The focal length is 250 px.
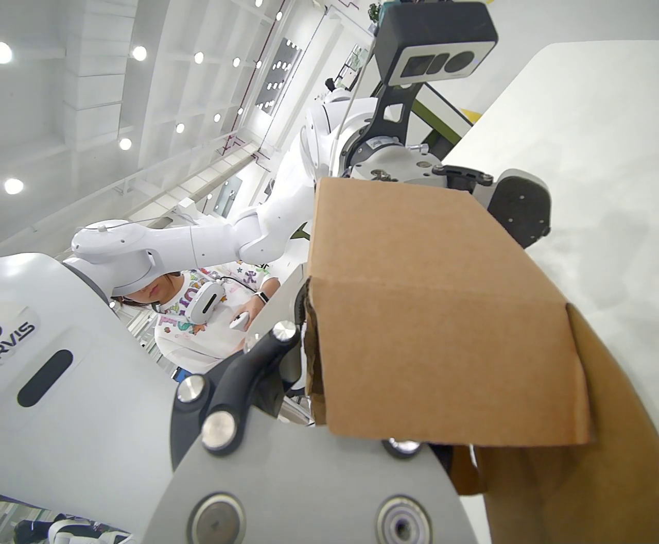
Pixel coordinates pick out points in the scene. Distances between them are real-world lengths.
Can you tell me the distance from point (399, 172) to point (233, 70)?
6753 mm

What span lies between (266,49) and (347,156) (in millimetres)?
7144

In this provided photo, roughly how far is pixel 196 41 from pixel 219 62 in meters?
0.719

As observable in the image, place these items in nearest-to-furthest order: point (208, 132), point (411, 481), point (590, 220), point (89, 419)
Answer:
point (411, 481), point (590, 220), point (89, 419), point (208, 132)

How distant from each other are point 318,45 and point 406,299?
6773mm

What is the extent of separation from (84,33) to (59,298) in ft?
16.322

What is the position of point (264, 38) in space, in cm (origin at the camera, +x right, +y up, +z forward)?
(-136.3, 491.4, 532.6)

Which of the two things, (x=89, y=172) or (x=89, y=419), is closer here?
(x=89, y=419)

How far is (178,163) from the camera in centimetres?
521.1

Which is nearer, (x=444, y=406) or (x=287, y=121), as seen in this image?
(x=444, y=406)

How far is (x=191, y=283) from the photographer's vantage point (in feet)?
2.815

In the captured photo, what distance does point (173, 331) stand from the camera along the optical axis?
0.785 metres

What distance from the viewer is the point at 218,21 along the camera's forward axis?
13.715 ft

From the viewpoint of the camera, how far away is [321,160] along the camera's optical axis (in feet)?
0.971

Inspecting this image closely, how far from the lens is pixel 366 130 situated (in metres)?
0.229

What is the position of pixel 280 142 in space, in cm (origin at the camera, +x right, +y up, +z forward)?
(-112.1, 289.1, 621.9)

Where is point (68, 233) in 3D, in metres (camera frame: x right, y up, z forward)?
(-4.350, 0.392, 3.903)

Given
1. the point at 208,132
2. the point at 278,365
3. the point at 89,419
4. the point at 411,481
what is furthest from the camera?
the point at 208,132

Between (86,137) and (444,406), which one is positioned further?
(86,137)

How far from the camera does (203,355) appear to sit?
810mm

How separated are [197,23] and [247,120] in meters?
2.333

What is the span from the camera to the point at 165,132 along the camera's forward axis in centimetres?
465.1

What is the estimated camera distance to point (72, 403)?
264 mm
